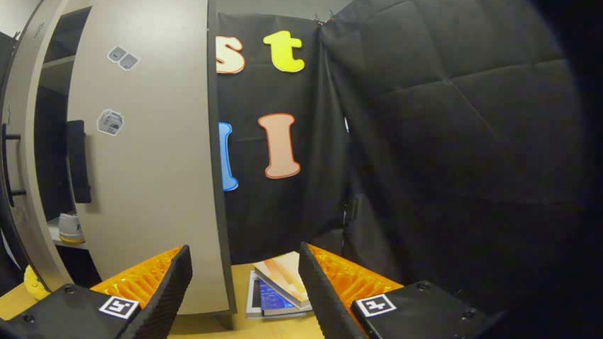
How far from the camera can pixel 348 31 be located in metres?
0.83

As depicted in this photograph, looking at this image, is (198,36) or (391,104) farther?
(391,104)

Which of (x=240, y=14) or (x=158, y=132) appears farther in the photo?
(x=240, y=14)

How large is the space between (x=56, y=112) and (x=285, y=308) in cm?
93.1

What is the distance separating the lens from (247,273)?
2.448 feet

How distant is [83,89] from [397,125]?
33.53 inches

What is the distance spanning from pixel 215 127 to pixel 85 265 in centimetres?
63.8

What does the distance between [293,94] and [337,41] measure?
1.275 feet

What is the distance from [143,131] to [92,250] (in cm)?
26.5

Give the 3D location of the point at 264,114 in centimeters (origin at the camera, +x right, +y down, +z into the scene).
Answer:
(-15.5, -27.5, 94.9)

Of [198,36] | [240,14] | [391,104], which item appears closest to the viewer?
[198,36]

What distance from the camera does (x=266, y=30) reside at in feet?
3.03

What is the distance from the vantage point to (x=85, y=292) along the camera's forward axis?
48mm

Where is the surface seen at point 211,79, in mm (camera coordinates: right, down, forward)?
(-143, -171, 325)

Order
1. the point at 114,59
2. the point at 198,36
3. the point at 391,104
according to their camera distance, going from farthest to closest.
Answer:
1. the point at 391,104
2. the point at 198,36
3. the point at 114,59

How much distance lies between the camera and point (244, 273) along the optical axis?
74.5 cm

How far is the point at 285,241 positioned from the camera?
3.346 feet

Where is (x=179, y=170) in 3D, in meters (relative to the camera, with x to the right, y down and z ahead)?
(-0.189, 0.004, 0.316)

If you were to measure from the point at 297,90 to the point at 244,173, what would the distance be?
19.68 inches

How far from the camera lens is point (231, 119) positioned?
89.2 cm

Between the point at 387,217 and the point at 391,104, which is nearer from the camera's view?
the point at 391,104

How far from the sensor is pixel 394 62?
0.66 m

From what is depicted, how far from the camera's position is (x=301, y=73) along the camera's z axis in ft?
3.30
